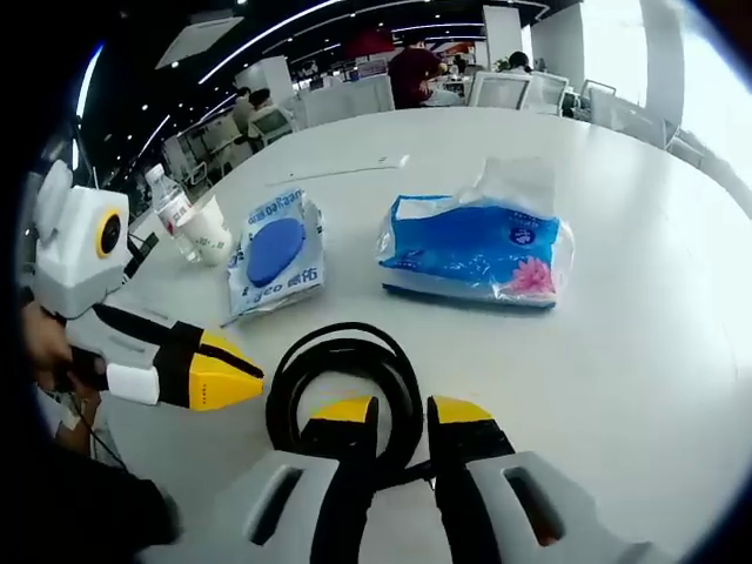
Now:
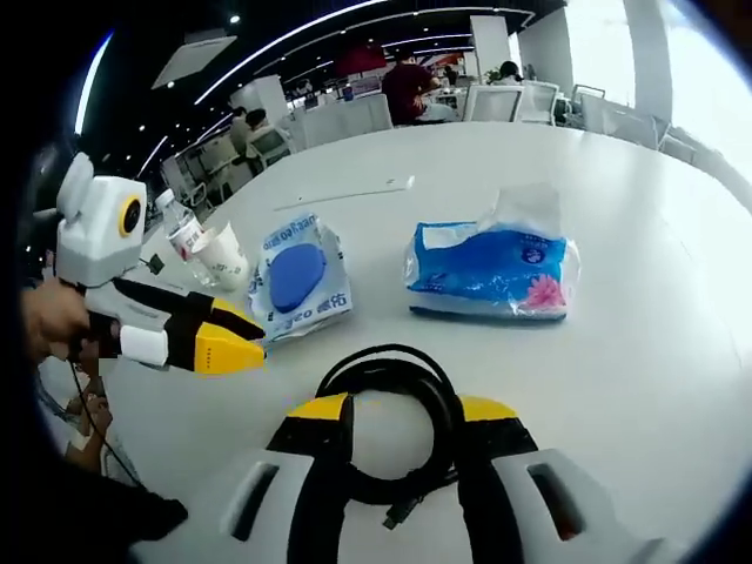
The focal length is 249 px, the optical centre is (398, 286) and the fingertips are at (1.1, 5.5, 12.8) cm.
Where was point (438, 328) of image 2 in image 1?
[412, 308]
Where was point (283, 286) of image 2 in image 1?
[261, 260]
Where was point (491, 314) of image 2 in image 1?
[471, 297]
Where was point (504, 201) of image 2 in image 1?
[492, 173]
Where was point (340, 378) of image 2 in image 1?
[300, 358]
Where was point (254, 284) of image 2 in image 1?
[235, 259]
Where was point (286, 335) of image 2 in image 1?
[254, 309]
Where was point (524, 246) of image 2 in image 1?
[513, 224]
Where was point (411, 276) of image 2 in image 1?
[386, 252]
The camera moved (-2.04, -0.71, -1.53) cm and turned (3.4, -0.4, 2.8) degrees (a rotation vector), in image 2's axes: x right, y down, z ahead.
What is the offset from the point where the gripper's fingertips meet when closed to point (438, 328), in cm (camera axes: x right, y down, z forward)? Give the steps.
Match in image 1: (412, 308)
Lens distortion: small
With the camera's turn undone = (412, 308) rotated by (-3.4, 0.4, -2.8) degrees = (415, 322)
Parallax in x = 415 − 438 = -23 px
Pixels from centre = 415 − 398 = 17 px
Depth = (focal length × move right − pixels from centre × move ahead) / parallax = (249 × (-2.04) − 17 × (-1.53)) / (-23) = (-507.96 − (-26.01)) / (-23) = -481.95 / (-23) = 21.0 cm
Right of the camera = (x − centre x) × depth / focal length = (438 − 398) × 21.0 / 249 = 3.4 cm
Down from the camera = (y − centre y) × depth / focal length = (328 − 286) × 21.0 / 249 = 3.5 cm
From the fingertips = (right, down, depth) − fingertips = (3.4, 3.5, 21.0) − (1.1, 5.5, 12.8) = (2.3, -2.0, 8.2) cm
Would the fingertips close on that exact spot? no
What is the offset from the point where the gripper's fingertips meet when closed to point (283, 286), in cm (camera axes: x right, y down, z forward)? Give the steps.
Match in image 1: (261, 260)
Lens distortion: too large to triangulate
Depth ≈ 26.3 cm
Right of the camera ≈ -13.1 cm
Down from the camera ≈ 0.0 cm
From the fingertips = (right, down, depth) − fingertips = (-13.1, 0.0, 26.3) − (1.1, 5.5, 12.8) = (-14.2, -5.5, 13.5) cm
Would the fingertips close on that exact spot? no
